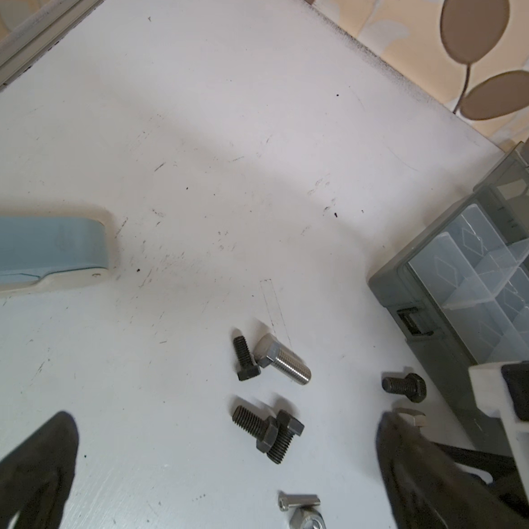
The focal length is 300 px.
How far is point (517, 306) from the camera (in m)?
0.327
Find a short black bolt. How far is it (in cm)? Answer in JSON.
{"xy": [411, 387], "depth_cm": 28.1}
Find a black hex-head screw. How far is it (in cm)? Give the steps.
Location: (290, 428)
Edge pixels: (267, 455), (293, 417)
Size in pixels = √((293 − 267)² + (455 − 417)²) = 46 px
True size ≈ 3.4 cm
Distance from the camera = focal length × true size / size in pixels = 300 × 3.4 / 46 = 22.2 cm
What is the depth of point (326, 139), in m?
0.364
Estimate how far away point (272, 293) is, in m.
0.285
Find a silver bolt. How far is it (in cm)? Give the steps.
Location: (270, 353)
Edge pixels: (257, 343), (306, 383)
Size in pixels = √((306 − 257)² + (383 − 343)²) = 63 px
True size ≈ 5.4 cm
Distance from the camera = focal length × true size / size in pixels = 300 × 5.4 / 63 = 25.7 cm
